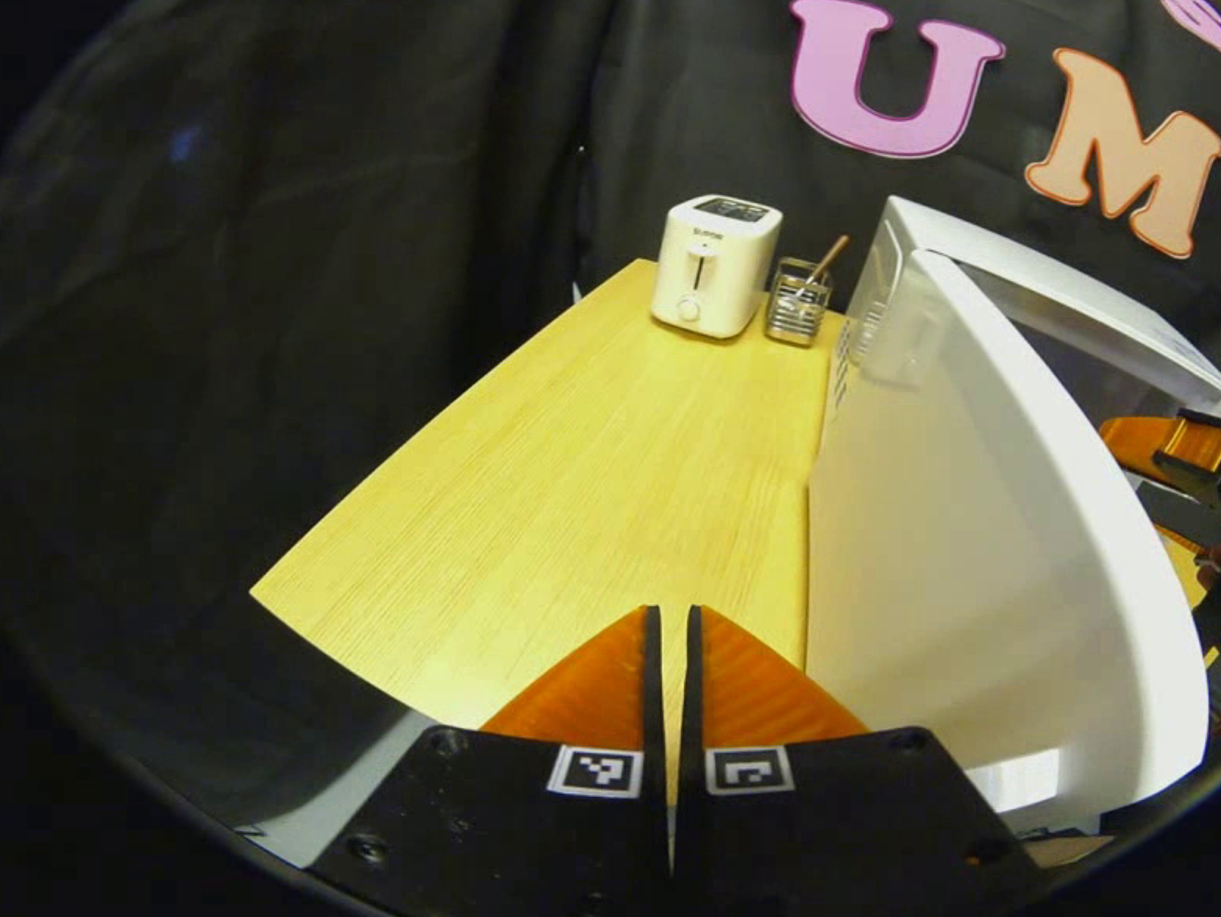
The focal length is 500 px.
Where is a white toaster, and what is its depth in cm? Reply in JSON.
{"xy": [714, 263], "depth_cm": 56.0}
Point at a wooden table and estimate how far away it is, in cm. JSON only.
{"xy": [598, 486], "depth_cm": 38.3}
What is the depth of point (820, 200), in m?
0.72
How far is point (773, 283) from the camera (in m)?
0.68
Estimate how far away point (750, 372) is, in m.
0.57
